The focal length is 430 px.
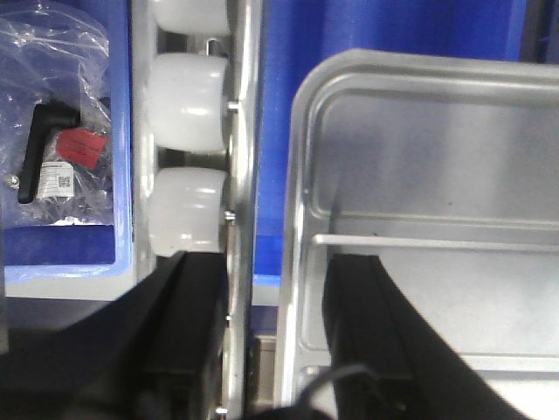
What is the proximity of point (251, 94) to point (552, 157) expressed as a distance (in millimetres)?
89

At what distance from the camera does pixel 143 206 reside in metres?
0.139

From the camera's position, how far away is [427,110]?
11.9cm

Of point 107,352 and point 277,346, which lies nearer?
point 107,352

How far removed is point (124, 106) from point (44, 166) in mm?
170

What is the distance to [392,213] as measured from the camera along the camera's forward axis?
126mm

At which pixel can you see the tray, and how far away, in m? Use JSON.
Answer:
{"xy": [437, 157], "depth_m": 0.123}

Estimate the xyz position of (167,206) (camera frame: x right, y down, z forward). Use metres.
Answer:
(-0.031, 0.005, 0.133)

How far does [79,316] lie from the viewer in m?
0.191

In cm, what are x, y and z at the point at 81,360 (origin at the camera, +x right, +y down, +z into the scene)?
(-2.8, 2.5, 6.4)

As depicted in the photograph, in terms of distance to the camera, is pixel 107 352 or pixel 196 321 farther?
pixel 196 321

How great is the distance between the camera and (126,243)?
1.726ft

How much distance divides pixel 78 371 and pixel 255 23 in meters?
0.103

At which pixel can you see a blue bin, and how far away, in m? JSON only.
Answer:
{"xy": [118, 174], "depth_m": 0.518}

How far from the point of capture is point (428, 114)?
120 mm

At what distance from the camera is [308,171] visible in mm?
121

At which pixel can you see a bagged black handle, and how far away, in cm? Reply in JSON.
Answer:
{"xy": [39, 148], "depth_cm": 56.3}

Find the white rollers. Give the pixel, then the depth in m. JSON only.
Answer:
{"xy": [188, 113], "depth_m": 0.126}

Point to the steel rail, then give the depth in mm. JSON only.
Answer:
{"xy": [244, 130], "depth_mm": 134}

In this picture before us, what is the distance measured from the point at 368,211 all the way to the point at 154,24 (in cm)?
8.5

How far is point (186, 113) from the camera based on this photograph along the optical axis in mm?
126

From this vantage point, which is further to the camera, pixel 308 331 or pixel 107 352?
pixel 308 331
